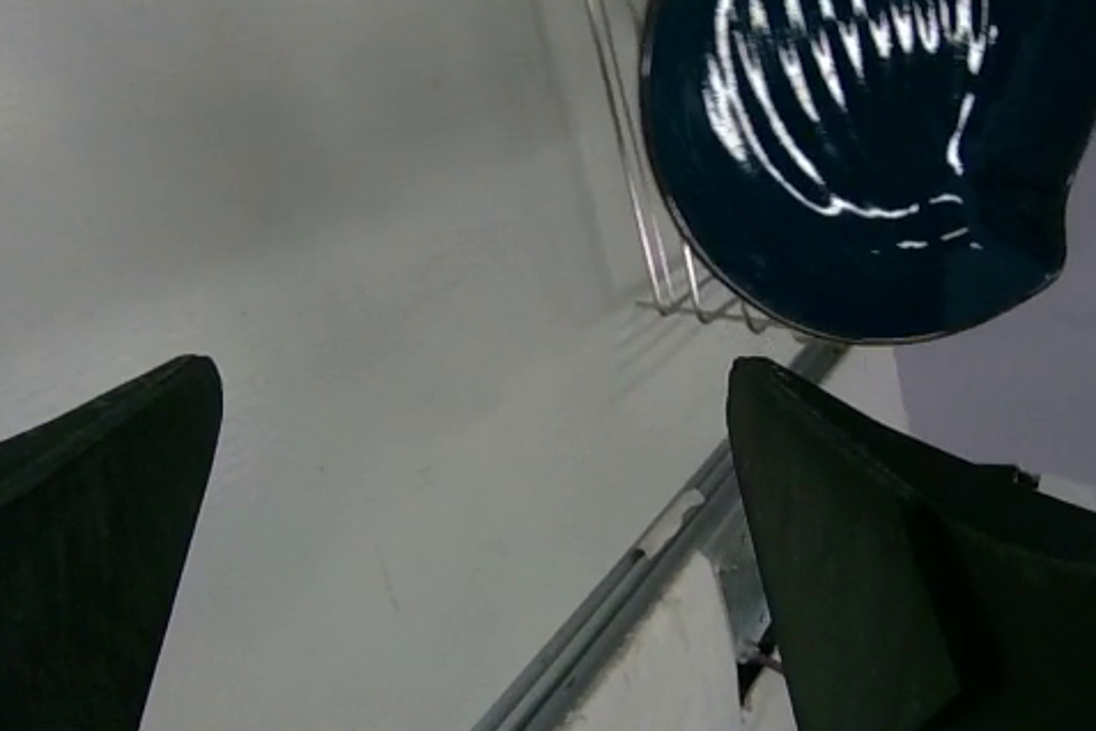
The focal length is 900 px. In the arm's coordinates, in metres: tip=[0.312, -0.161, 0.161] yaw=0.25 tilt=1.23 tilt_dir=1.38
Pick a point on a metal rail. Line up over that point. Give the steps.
Metal rail: at (568, 702)
Going straight down, the gripper lands at: (37, 387)
Offset right in the picture ≈ 0.263 m
Offset up in the picture ≈ -0.151 m
Picture right, in the arm's axes = (cos(yaw), sin(yaw)) = (cos(0.25), sin(0.25)) = (0.969, 0.247)
Picture up, in the arm's axes = (-sin(yaw), cos(yaw)) = (-0.247, 0.969)
Move = offset right * picture right + offset up * picture up = 0.263 * (0.969, 0.247) + (-0.151) * (-0.247, 0.969) = (0.292, -0.081) m
Target = tip + move = (0.312, -0.161) + (0.292, -0.081) = (0.604, -0.242) m
Distance to move = sqrt(0.292^2 + (-0.081)^2) = 0.303 m
Lined up already (within 0.02 m)? 0.303 >= 0.02, so no
